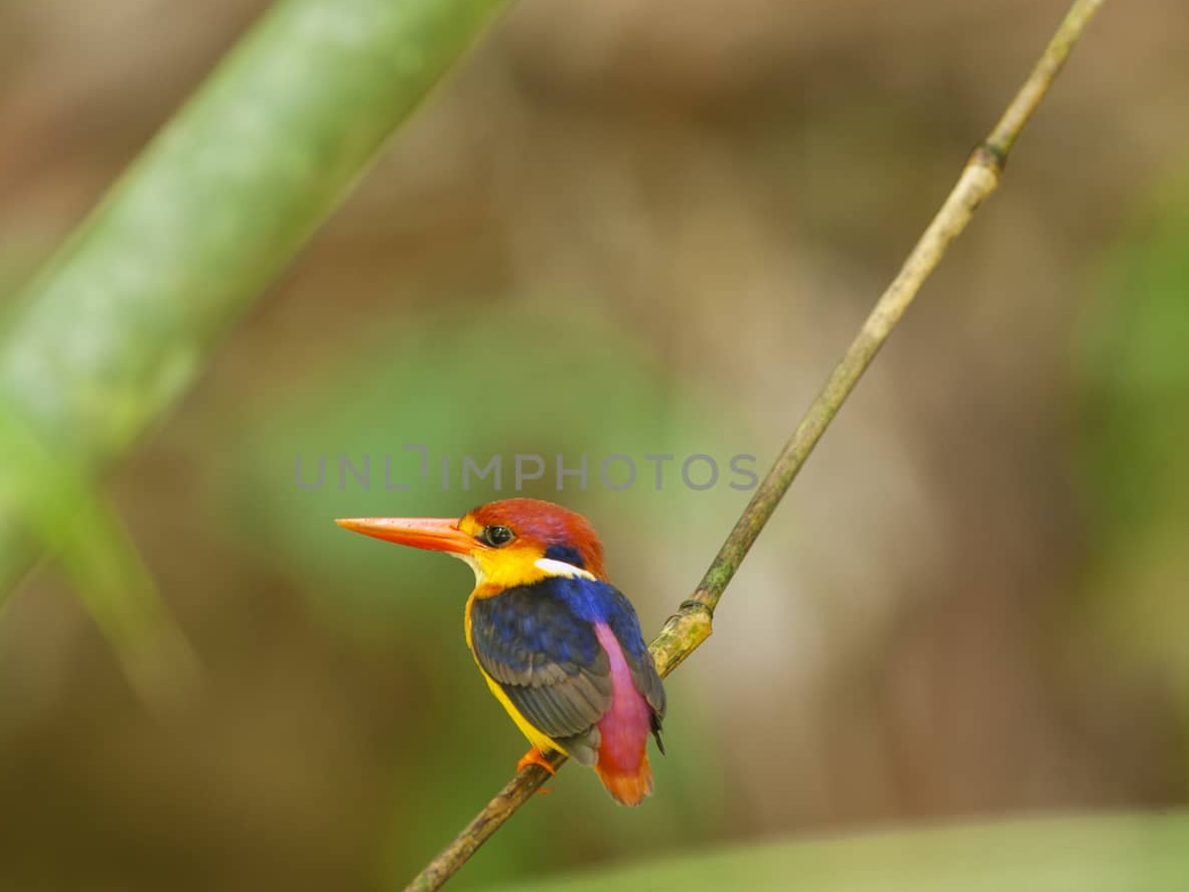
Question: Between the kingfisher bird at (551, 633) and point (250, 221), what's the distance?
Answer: About 0.13 metres.

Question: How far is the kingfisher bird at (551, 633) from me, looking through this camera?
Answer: About 0.54 metres.

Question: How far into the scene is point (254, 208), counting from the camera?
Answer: About 0.48 metres.

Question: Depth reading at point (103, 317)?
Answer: About 0.48 metres.

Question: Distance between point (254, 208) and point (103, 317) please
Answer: About 0.04 metres.

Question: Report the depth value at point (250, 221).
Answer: About 0.48 metres.

